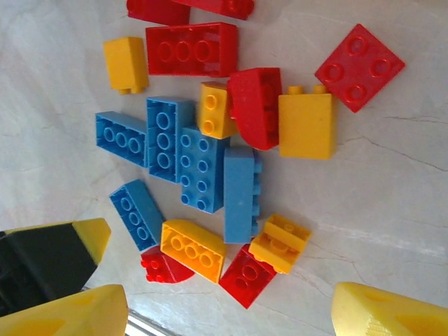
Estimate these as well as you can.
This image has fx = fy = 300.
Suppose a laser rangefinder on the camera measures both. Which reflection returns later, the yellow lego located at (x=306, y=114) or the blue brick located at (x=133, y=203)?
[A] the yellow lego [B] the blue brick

B

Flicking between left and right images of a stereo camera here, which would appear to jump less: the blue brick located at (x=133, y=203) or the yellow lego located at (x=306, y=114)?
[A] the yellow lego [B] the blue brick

B

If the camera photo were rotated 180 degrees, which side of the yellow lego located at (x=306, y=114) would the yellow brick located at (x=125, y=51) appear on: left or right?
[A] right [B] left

A

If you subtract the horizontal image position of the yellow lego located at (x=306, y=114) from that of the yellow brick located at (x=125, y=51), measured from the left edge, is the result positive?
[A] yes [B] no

B

